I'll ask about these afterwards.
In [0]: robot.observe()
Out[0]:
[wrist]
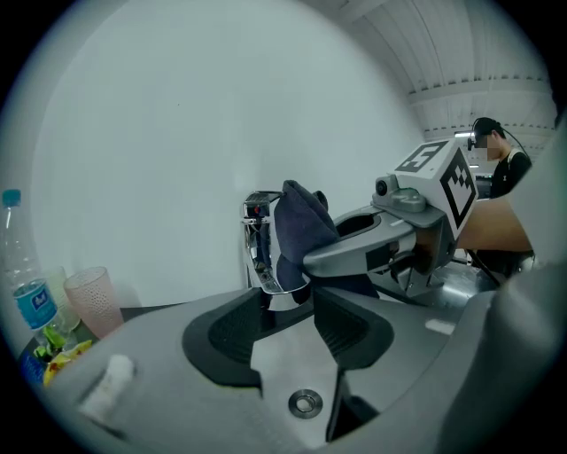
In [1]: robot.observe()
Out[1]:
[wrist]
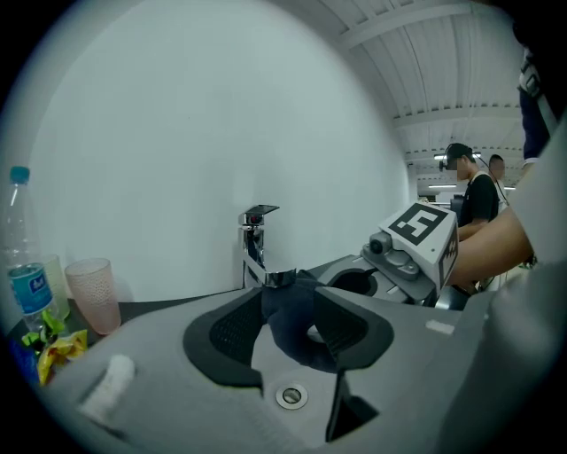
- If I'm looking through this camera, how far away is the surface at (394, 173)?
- 134.3 cm.
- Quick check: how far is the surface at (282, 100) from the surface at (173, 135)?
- 33.7 cm.
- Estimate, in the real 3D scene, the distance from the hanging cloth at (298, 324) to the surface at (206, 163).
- 30.3 cm.
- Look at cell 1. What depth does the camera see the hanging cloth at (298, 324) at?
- 10.3 cm.
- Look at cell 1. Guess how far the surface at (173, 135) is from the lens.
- 18.2 cm.
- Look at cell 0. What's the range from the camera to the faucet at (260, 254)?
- 19.1 cm.
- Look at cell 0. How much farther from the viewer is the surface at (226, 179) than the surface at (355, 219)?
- 7.5 cm.
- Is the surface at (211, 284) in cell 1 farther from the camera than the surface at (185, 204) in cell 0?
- Yes.
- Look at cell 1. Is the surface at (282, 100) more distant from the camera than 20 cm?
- Yes.
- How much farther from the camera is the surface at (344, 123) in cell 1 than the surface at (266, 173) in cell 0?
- 29.9 cm.
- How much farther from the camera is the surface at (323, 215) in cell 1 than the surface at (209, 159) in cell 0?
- 26.6 cm.
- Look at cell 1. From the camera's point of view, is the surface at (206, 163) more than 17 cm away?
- Yes.
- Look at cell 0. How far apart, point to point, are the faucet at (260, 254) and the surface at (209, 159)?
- 18.9 cm.
